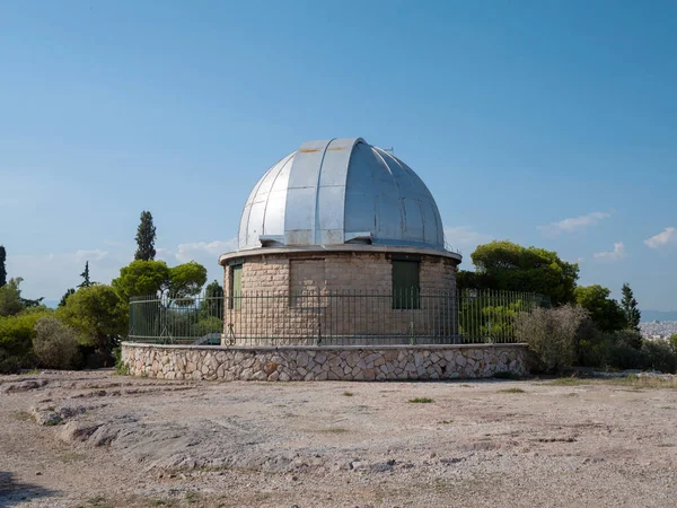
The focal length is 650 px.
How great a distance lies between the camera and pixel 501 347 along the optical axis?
1658 centimetres

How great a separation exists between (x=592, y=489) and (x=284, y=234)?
14297mm

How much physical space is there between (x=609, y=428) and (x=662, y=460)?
1808 millimetres

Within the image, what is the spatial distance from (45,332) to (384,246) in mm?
13126

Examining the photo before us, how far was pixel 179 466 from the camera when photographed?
6754 mm

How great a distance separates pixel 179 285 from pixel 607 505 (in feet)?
100

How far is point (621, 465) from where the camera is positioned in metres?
6.41

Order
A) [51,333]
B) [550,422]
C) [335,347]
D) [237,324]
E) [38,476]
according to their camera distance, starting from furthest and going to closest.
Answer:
[51,333], [237,324], [335,347], [550,422], [38,476]

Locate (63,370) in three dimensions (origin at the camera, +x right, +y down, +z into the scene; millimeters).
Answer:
(-9418, 4003, 22203)

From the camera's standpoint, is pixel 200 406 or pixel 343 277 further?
pixel 343 277

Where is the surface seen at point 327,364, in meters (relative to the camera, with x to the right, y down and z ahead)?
(-0.26, 2.63, 15.51)

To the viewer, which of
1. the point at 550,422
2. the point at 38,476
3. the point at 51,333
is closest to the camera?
the point at 38,476

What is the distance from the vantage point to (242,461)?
680cm

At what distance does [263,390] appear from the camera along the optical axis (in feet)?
44.8

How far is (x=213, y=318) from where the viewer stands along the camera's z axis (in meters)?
18.6

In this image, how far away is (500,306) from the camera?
691 inches

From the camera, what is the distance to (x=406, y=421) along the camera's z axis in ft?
30.6

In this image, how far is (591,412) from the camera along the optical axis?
992cm

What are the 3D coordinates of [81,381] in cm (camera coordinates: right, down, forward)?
(-642, 317, 1619)

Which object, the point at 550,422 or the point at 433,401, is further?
the point at 433,401

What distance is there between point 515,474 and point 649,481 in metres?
1.17

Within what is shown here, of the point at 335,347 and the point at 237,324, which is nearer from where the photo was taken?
the point at 335,347

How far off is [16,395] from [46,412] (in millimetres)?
4059
